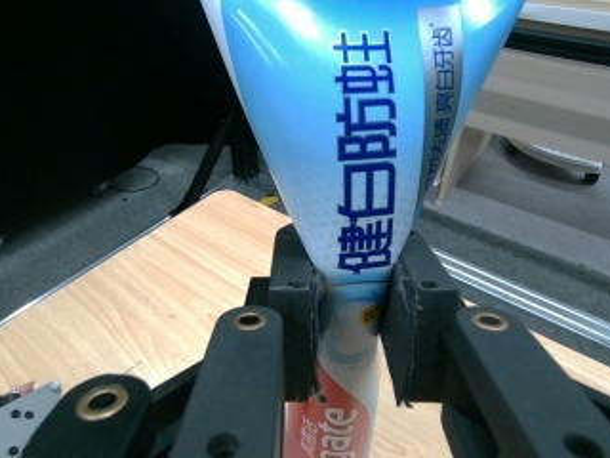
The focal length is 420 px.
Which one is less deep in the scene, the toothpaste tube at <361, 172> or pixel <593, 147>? toothpaste tube at <361, 172>
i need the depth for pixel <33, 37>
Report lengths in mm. 1081
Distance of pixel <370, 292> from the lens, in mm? 86
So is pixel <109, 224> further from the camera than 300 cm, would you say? nope
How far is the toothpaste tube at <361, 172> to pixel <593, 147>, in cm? 143.6
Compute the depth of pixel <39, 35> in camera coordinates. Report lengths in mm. 1090
